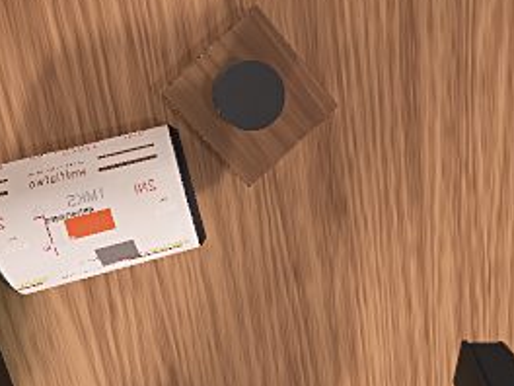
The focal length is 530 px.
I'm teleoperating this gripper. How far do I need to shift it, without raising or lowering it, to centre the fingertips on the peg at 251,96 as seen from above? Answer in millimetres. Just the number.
56
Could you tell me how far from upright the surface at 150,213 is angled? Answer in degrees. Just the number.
88
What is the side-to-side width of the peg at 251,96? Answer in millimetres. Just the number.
37
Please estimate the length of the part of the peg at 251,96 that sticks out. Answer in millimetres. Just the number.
29
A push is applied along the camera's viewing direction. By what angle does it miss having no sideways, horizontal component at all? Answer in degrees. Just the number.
17
